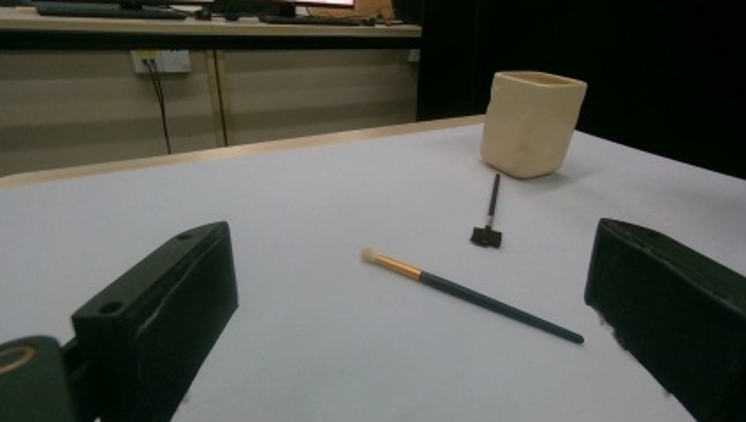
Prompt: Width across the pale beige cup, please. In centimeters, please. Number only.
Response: 9.8

